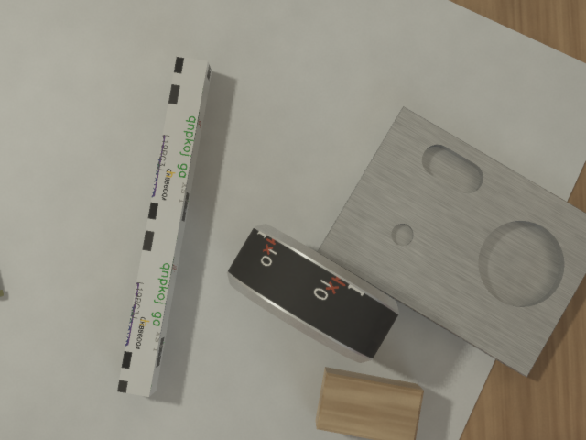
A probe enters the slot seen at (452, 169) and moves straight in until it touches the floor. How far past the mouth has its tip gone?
0.8 cm.
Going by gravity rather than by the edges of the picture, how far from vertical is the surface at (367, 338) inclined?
40 degrees.
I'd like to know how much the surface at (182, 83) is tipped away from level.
0 degrees.
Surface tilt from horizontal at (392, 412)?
0 degrees.
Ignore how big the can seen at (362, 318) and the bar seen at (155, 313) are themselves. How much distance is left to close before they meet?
3.4 cm.
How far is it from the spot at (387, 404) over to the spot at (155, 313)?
13.1 cm.
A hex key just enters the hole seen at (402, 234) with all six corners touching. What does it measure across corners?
1.2 cm.
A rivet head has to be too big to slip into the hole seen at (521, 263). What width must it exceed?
4.7 cm.
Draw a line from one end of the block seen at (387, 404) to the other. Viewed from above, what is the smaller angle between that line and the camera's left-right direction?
10 degrees.
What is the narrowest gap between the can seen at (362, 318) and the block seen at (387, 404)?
1.1 cm.
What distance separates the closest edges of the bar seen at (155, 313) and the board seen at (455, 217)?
7.5 cm.
